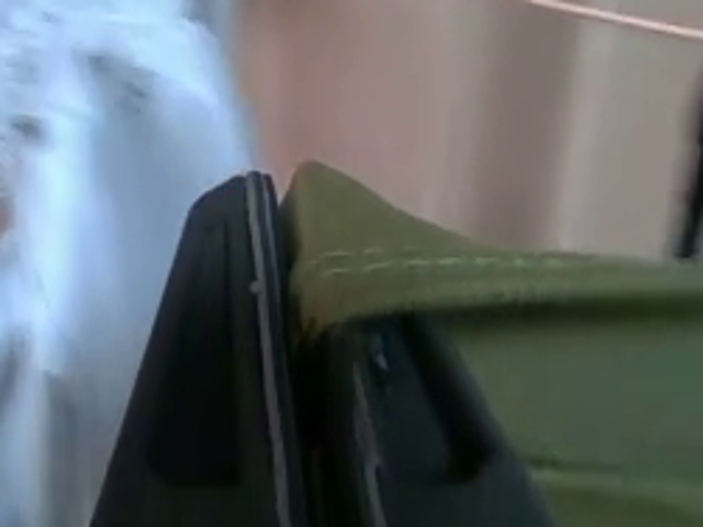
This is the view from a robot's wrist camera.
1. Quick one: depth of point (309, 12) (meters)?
0.716m
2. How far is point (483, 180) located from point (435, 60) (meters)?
0.146m
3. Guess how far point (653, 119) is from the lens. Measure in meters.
0.934m
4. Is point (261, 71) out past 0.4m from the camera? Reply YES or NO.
YES
